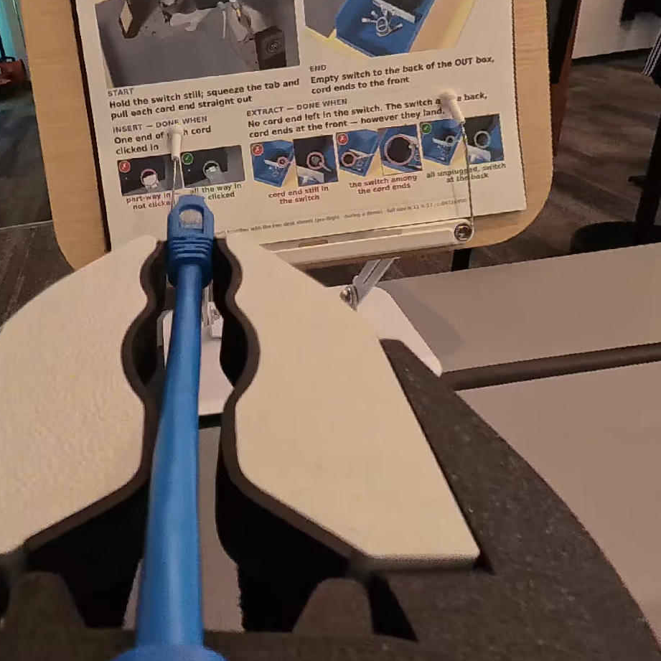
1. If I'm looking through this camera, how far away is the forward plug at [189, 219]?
0.134 metres
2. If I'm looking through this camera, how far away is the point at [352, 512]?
0.073 metres
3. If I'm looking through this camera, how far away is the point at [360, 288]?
0.538 metres
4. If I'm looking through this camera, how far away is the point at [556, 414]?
0.476 metres
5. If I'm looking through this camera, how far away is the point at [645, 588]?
0.365 metres
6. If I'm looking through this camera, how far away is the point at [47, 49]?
0.322 metres
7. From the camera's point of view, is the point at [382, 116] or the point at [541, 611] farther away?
the point at [382, 116]
